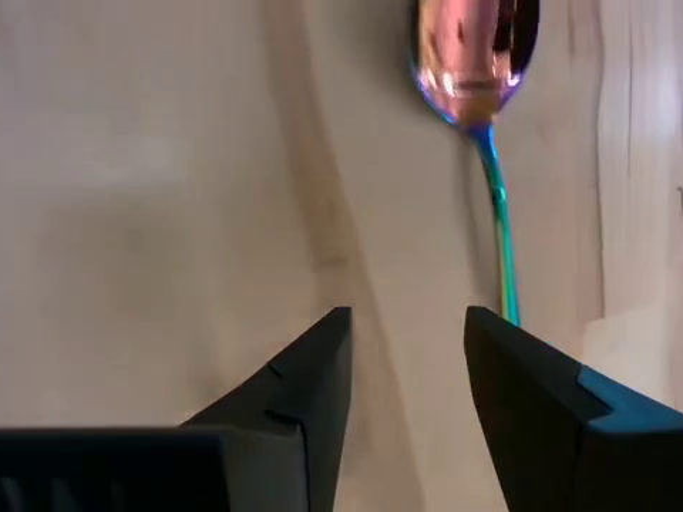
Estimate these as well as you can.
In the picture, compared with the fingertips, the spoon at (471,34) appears higher.
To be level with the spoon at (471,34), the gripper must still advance 58 millimeters.
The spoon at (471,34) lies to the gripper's right.
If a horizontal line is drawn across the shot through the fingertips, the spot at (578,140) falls above it.
